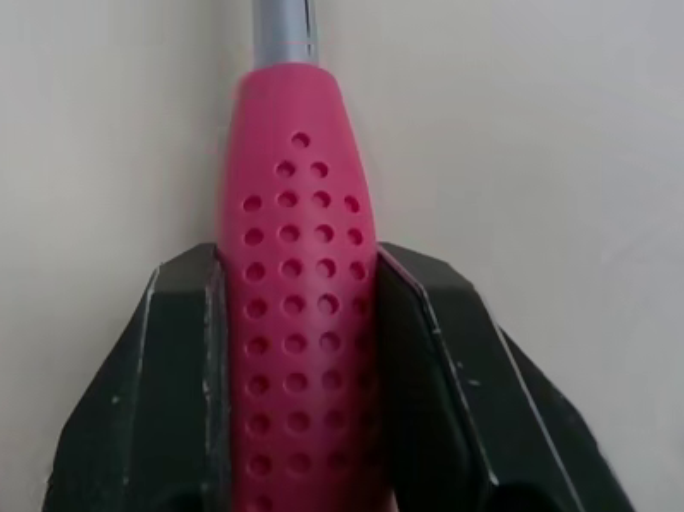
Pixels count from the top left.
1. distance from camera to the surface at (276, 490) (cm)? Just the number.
7.7
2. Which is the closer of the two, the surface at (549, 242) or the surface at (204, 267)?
surface at (204, 267)
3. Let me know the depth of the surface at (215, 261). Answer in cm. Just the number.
8.3
